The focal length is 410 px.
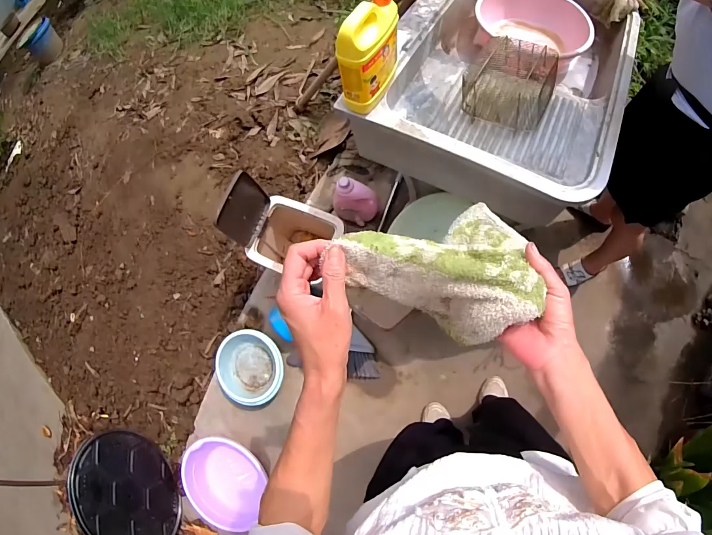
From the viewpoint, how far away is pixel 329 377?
0.35 meters

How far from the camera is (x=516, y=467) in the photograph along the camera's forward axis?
383mm

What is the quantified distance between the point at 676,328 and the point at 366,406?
1.30 m

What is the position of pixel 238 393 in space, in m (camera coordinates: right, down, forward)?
(-0.449, 0.454, 1.396)

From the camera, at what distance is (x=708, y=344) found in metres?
1.22

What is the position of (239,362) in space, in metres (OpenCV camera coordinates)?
(-0.457, 0.352, 1.471)

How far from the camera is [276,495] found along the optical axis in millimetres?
354

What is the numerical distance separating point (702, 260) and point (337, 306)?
1.83m

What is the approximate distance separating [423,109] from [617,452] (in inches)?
31.03

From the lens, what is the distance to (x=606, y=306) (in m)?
1.38

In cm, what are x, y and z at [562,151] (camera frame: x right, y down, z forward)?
(42.0, -24.4, 73.5)

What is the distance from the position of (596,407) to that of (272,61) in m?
2.21

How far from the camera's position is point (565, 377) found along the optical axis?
0.33m

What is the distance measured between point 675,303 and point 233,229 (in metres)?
1.71

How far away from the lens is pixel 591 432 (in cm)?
31.8

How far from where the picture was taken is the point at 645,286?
52.94 inches

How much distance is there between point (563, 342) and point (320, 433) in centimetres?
24.7

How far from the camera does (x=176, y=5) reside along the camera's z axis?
7.335 ft
